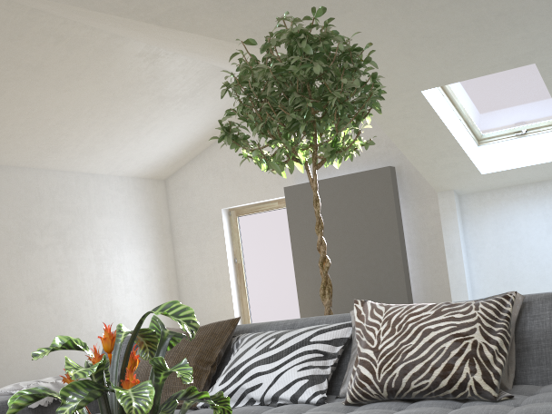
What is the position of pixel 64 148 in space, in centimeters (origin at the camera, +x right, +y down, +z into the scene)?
(-269, -74, 1030)

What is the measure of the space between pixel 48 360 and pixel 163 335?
29.8ft

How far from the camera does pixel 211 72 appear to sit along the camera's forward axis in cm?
1028

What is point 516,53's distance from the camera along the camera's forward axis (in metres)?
6.97

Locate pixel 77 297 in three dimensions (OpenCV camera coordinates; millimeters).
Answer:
(-2639, 1205, 10675)

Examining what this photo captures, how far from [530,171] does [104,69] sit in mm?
4838

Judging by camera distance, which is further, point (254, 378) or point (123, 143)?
point (123, 143)

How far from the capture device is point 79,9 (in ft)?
22.8

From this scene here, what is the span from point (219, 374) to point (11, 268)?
7.24 meters

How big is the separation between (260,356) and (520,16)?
4.65m

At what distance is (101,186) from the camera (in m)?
11.5

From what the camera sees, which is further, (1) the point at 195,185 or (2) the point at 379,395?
(1) the point at 195,185

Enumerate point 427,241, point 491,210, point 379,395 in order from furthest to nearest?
point 427,241
point 491,210
point 379,395

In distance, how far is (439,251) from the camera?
10510mm

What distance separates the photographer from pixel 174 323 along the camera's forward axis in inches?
487

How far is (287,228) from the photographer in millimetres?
11893

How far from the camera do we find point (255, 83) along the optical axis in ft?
11.5

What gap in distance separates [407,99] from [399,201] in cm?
309

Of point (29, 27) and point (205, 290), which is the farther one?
point (205, 290)

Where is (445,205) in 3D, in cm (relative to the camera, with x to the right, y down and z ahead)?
(198, -1, 945)

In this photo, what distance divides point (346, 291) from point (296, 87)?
744 cm

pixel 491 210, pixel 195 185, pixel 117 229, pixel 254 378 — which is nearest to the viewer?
pixel 254 378

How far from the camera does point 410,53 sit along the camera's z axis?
707 centimetres
